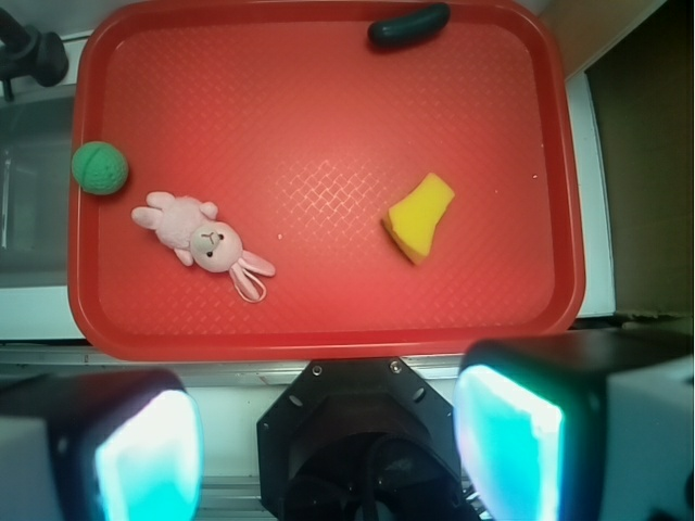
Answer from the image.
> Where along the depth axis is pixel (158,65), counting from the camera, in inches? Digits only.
11.6
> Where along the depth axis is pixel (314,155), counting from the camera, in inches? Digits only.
11.5
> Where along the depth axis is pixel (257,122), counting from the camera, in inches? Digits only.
11.5
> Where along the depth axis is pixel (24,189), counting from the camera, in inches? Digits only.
12.1
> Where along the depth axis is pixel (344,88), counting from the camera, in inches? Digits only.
11.7
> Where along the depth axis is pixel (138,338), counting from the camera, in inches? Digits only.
10.9
